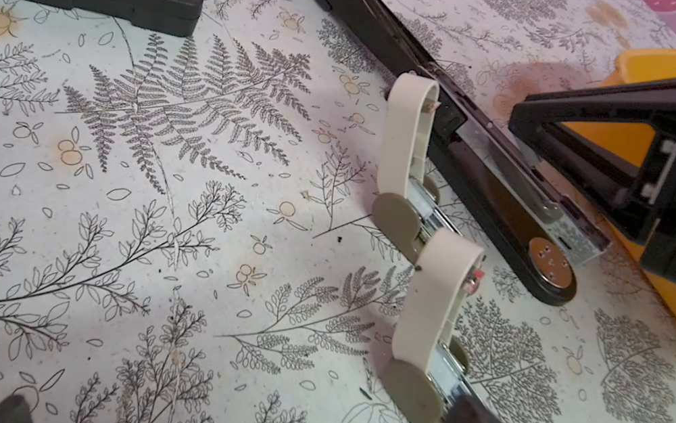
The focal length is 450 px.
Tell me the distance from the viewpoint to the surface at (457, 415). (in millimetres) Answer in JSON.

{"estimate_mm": 100}

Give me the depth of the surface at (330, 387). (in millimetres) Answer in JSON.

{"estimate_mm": 202}

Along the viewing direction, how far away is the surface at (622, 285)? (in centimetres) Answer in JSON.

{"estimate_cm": 33.7}

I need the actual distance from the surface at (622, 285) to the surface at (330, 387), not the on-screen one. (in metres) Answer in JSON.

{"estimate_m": 0.225}

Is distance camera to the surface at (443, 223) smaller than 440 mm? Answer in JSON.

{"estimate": true}

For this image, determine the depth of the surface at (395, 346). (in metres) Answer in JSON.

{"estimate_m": 0.200}

